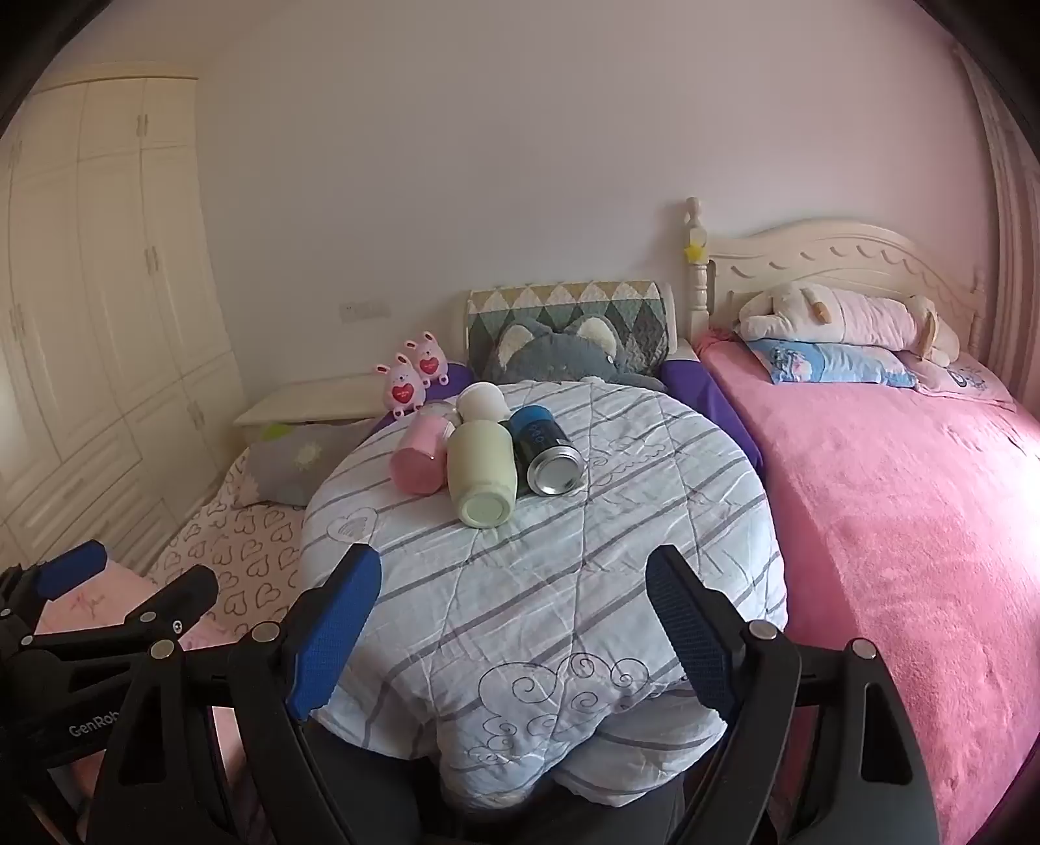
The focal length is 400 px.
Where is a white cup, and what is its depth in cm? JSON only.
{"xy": [481, 400], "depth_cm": 54.4}
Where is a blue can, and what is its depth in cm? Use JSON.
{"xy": [550, 461], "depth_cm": 41.7}
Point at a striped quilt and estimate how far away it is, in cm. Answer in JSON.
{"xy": [514, 655], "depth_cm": 27.3}
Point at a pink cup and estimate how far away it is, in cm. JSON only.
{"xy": [420, 455], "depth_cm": 44.3}
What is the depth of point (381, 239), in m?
1.404
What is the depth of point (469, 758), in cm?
27.3
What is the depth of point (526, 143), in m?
1.125
